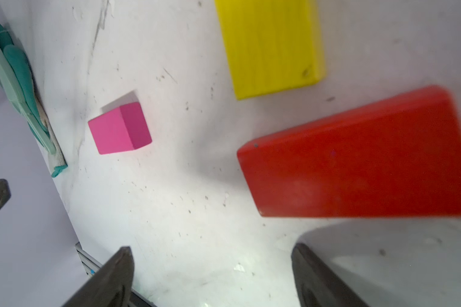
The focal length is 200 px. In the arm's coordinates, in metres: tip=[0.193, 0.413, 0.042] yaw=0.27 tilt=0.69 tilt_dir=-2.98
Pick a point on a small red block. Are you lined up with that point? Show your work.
Small red block: at (361, 157)
Where the gripper would land if lowered straight down: (242, 222)
Offset right in the picture ≈ 0.042 m
Offset up in the picture ≈ 0.056 m
Picture right, in the arm's axes = (cos(yaw), sin(yaw)) = (cos(0.27), sin(0.27)) = (0.964, 0.267)
Picture up, in the arm's axes = (-sin(yaw), cos(yaw)) = (-0.267, 0.964)
Move = offset right × picture right + offset up × picture up = 0.042 × (0.964, 0.267) + 0.056 × (-0.267, 0.964) = (0.026, 0.065) m
Target = tip + move = (0.193, 0.413) + (0.026, 0.065) = (0.219, 0.478) m
Length of the move = √(0.026² + 0.065²) = 0.070 m
Lined up (within 0.02 m)? 0.070 ≥ 0.02, so no
